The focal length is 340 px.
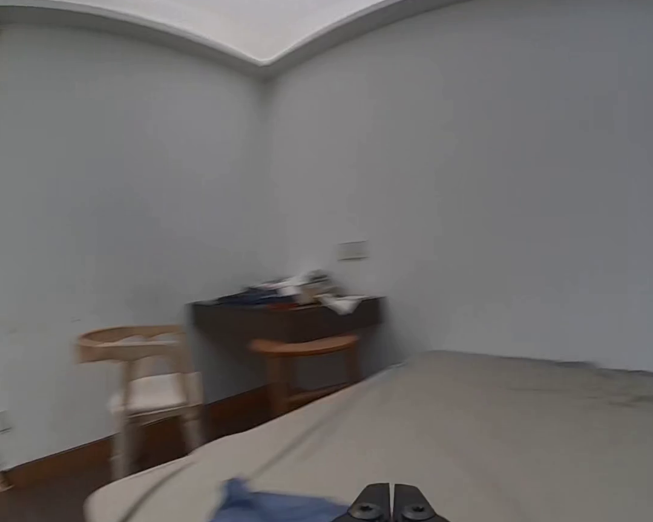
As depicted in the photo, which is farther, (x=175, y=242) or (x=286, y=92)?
(x=286, y=92)

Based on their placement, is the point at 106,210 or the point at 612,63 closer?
the point at 612,63

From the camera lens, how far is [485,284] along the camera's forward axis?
4.549 ft

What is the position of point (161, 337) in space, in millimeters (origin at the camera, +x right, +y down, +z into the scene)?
(-815, 332, 1551)

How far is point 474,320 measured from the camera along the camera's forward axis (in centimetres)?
141.4

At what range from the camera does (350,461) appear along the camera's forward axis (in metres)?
0.61

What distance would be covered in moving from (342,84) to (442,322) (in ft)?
4.94

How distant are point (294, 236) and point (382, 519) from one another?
7.063 ft

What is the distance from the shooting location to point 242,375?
2.14 m

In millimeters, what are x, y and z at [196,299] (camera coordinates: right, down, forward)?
(-786, 201, 2008)

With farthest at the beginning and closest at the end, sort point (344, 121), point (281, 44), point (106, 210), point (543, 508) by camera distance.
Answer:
point (281, 44) > point (344, 121) > point (106, 210) > point (543, 508)

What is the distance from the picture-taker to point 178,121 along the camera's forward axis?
6.510 ft

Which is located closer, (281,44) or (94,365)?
(94,365)

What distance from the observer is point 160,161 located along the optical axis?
1.91 m

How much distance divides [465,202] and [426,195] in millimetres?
200

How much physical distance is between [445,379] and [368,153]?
4.097ft

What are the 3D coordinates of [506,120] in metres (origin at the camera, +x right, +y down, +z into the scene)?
(0.748, -0.662, 1.325)

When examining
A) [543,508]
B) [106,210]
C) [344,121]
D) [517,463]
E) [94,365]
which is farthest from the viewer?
[344,121]

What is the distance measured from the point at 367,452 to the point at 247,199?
1.95 meters

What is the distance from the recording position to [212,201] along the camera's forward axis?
213.0cm

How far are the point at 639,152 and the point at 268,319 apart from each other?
167.1cm

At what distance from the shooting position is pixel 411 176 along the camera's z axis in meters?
1.64

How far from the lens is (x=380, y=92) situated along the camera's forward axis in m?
1.77
